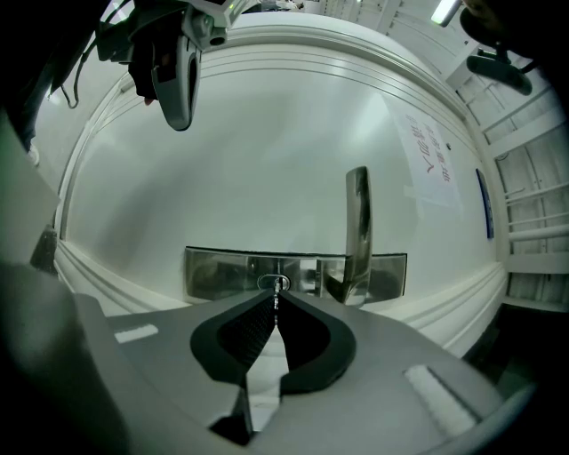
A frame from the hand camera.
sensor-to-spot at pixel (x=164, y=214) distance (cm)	18
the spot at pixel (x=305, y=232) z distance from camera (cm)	18
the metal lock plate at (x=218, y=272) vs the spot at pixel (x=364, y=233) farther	metal lock plate at (x=218, y=272)
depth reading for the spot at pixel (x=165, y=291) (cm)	17
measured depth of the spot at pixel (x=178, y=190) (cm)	18
